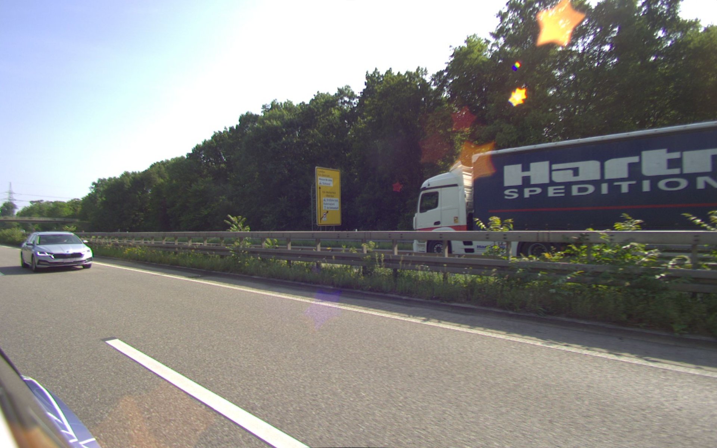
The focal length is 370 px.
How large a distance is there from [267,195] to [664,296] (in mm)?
62840

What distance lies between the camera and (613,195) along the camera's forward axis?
11.1m

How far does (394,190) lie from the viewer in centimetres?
4322

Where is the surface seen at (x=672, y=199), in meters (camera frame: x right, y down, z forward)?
(8.81, -0.61, 10.28)

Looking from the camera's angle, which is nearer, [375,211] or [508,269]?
[508,269]

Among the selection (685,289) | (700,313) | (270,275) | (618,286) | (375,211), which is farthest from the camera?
(375,211)

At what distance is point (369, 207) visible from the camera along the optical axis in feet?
149

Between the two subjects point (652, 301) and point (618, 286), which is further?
point (618, 286)

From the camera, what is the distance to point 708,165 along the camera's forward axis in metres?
9.84

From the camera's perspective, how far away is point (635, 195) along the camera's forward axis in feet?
35.4

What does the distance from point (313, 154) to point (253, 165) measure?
1087 cm

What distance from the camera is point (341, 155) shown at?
63479mm

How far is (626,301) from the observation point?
5117 millimetres

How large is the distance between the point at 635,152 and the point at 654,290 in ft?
24.8

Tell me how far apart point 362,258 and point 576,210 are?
7.47 m

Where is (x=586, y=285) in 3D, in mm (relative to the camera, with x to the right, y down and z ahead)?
(3634, 943, 5797)

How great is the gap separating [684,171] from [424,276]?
8.25m

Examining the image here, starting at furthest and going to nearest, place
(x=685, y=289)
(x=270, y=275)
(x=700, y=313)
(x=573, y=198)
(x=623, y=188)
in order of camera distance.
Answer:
(x=573, y=198)
(x=623, y=188)
(x=270, y=275)
(x=685, y=289)
(x=700, y=313)

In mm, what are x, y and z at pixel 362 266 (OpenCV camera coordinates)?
(248, 1052, 9232)

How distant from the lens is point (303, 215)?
63.0m

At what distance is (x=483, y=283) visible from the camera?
25.2 ft

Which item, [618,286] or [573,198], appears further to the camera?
[573,198]

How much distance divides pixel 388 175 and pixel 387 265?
36589mm
